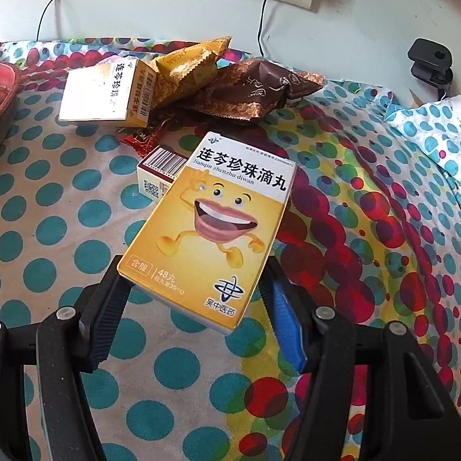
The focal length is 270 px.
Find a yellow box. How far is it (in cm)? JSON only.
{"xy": [198, 253], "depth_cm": 10.0}
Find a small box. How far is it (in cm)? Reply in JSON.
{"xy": [114, 92], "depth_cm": 19.1}
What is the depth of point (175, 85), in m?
0.21
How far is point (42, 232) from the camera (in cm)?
16.5
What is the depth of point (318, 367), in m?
0.05
